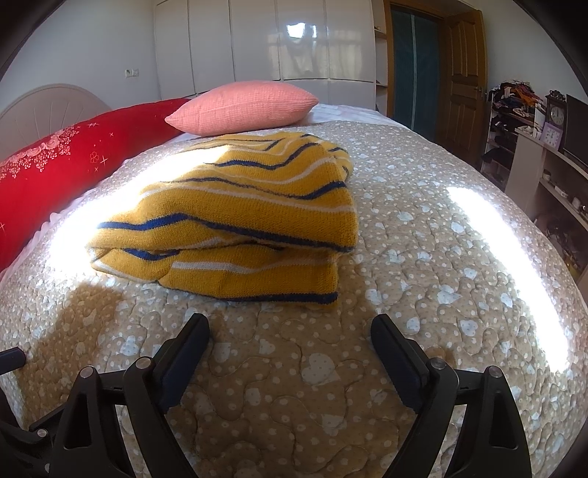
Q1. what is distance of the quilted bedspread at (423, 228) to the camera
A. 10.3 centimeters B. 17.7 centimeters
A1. B. 17.7 centimeters

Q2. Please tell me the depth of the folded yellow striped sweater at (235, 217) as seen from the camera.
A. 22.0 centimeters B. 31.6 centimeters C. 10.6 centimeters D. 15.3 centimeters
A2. C. 10.6 centimeters

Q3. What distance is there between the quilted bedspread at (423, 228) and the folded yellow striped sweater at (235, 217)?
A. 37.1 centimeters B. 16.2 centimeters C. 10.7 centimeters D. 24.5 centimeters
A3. B. 16.2 centimeters

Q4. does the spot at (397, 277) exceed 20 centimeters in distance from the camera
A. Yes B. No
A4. B. No

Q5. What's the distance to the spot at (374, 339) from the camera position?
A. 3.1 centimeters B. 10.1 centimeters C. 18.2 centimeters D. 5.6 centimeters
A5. B. 10.1 centimeters

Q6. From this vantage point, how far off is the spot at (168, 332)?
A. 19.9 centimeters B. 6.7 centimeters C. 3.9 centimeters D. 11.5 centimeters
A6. D. 11.5 centimeters

